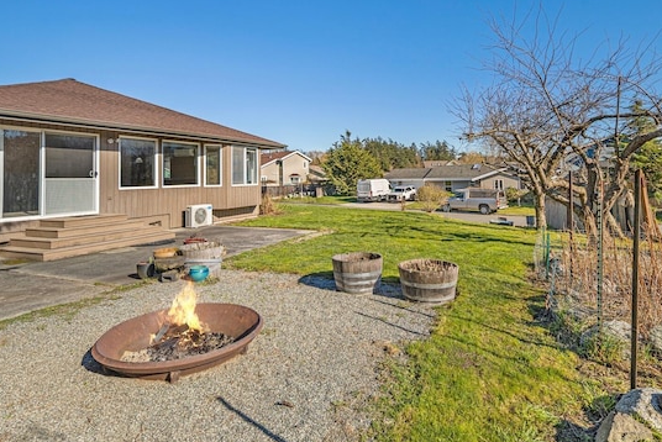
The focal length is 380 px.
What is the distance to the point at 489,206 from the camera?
25.9 meters

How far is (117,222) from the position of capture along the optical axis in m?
9.98

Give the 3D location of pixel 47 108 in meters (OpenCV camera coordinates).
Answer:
(-6.30, -2.51, 8.99)

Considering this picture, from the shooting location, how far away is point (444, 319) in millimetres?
4443

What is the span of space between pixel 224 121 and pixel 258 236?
395 inches

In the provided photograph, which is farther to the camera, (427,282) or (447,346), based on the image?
(427,282)

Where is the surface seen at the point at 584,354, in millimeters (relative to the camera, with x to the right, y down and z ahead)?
(2462, 1300, 3530)

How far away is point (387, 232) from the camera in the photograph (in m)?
12.1

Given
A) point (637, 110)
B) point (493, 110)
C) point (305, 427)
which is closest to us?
point (305, 427)

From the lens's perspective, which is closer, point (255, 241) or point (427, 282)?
point (427, 282)

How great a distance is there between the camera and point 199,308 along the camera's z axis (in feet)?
13.1

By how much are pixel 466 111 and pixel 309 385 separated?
8710mm

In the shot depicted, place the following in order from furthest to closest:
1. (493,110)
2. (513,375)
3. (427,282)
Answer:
(493,110), (427,282), (513,375)

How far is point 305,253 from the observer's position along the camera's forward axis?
27.7 ft

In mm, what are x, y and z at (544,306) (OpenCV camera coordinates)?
(2810, 1133, 4846)

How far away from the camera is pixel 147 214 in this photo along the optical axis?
37.2 feet

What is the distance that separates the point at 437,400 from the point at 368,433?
0.65 m

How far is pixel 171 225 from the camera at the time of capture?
1210cm

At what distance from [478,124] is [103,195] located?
9.75 m

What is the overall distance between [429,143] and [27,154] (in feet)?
221

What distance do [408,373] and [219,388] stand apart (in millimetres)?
1552

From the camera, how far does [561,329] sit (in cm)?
410

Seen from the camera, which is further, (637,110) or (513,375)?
(637,110)
